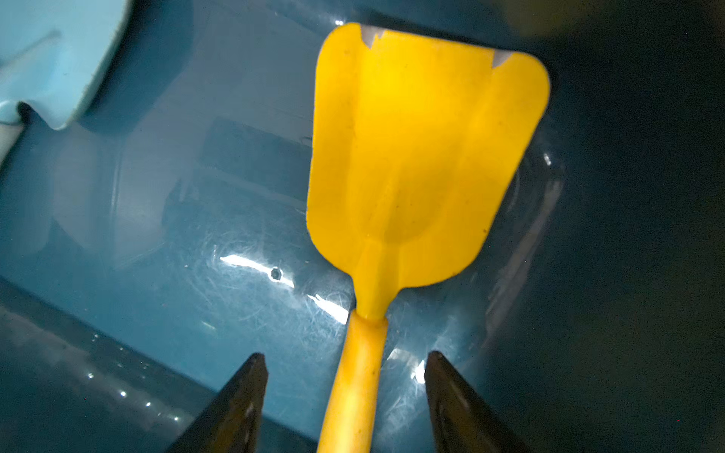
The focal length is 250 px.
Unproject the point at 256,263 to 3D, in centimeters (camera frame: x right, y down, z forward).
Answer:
(-4.6, 1.8, 12.5)

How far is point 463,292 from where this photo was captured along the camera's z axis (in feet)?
0.381

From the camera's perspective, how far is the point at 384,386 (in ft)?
0.430

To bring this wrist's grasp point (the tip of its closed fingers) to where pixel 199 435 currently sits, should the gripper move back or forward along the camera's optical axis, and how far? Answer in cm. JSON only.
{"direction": "back", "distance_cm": 3.5}

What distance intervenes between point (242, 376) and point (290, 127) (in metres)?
0.089

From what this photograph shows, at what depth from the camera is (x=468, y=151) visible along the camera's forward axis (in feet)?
0.273

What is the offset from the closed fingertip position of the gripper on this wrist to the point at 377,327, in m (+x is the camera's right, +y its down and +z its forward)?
(0.010, -0.013, 0.002)

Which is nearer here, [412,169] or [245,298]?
[412,169]

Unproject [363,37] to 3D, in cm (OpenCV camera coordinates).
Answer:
(0.4, -5.5, 8.0)

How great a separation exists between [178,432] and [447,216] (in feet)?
0.580

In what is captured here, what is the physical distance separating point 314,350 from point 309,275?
0.039 meters

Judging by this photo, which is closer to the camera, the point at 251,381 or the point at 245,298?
the point at 251,381

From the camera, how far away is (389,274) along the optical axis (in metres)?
0.094

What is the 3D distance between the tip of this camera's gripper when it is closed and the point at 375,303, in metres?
0.024

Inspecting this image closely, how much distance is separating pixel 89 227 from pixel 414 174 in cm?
16.5

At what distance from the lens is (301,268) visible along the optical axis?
12.3cm

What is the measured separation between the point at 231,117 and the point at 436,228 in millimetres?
96

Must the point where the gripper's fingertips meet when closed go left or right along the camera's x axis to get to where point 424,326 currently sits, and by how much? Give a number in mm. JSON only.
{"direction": "right", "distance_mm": 35}

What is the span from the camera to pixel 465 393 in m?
0.071

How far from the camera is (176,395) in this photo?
145 mm

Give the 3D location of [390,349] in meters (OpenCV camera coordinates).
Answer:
(0.020, 0.059, 0.126)

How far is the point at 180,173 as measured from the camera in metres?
0.119

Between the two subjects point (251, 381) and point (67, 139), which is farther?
point (67, 139)

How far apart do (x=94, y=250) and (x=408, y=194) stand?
0.537 feet

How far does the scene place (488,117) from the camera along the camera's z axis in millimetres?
81
